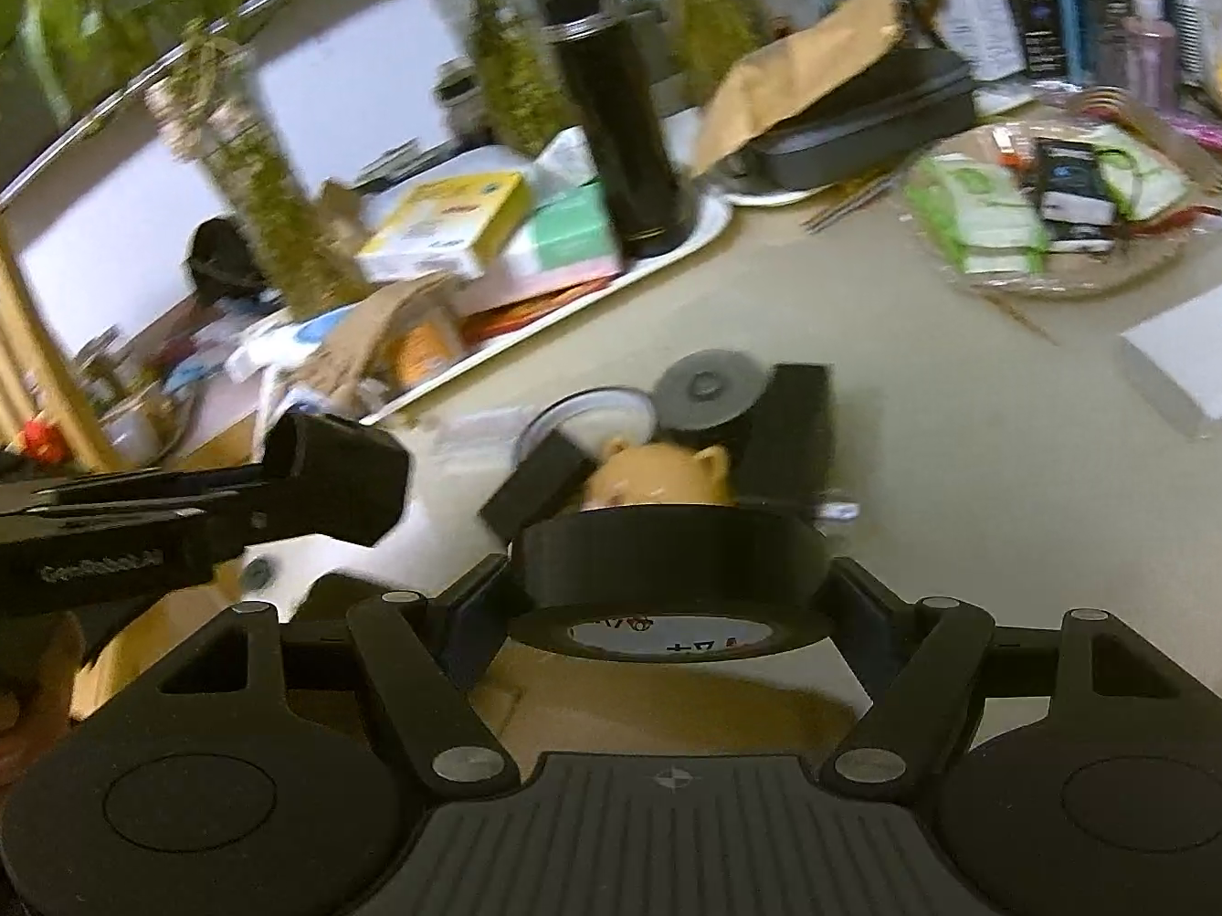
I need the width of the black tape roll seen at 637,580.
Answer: 0.053 metres
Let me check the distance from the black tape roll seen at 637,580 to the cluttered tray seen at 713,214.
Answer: 0.472 metres
